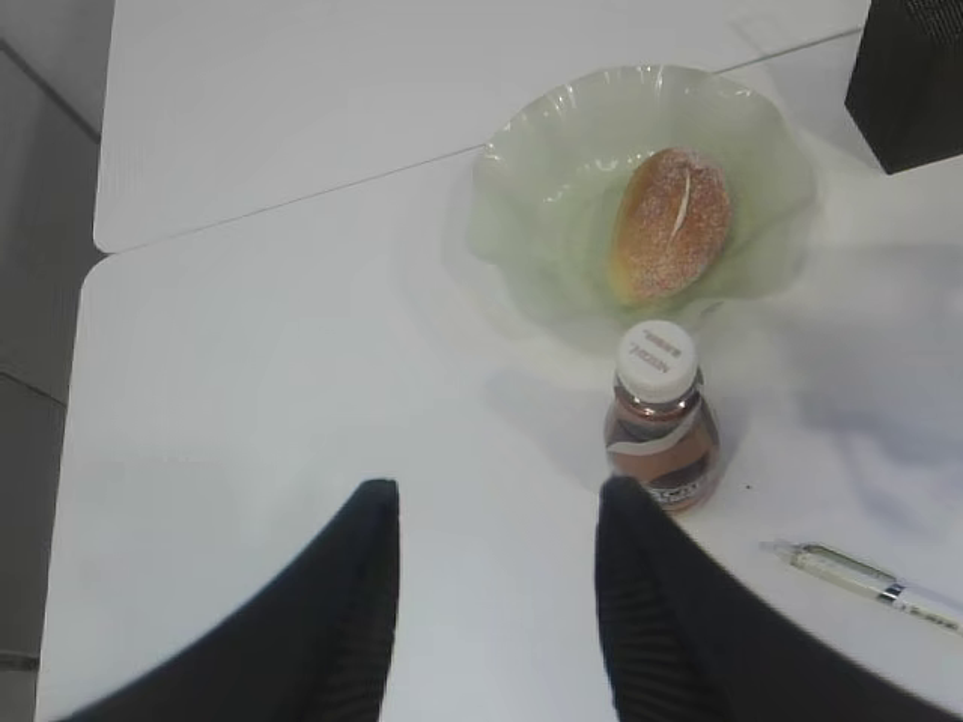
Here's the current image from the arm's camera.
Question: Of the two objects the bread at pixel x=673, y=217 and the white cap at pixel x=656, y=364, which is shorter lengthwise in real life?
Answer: the white cap

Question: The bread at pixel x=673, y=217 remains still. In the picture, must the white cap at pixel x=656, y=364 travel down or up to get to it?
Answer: up

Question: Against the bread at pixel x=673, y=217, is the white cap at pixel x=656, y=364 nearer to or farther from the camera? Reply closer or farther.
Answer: closer

